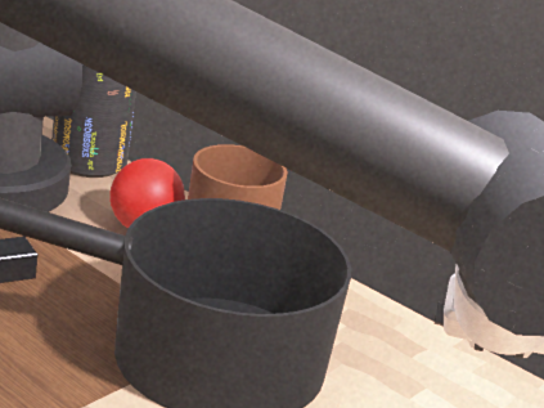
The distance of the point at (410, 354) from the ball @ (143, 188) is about 27 centimeters.
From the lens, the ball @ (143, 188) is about 107 centimeters away.
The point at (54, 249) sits 106 centimeters from the camera.
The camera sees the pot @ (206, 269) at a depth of 101 centimeters.
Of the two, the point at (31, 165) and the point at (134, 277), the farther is the point at (31, 165).
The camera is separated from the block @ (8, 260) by 99 centimeters.
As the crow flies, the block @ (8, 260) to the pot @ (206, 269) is 16 centimeters.
